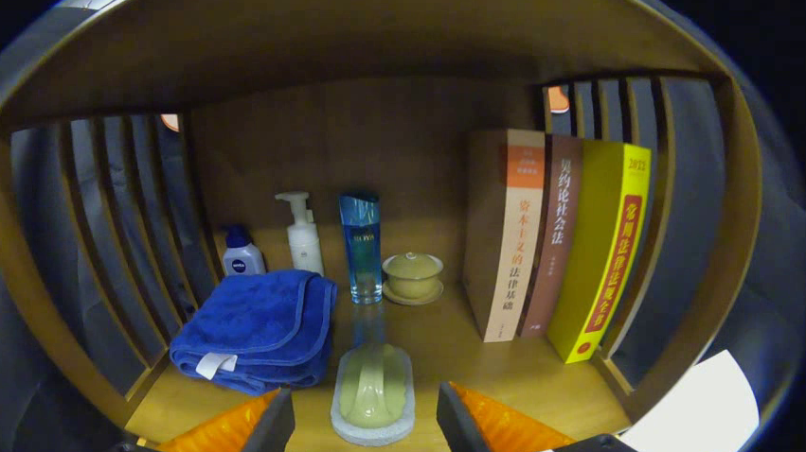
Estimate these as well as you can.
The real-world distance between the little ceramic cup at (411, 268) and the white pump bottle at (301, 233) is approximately 0.168 m.
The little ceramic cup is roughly 0.066 m across.
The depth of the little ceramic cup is 0.422 m.
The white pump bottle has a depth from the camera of 0.445 m.
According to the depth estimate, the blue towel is 0.329 m from the camera.
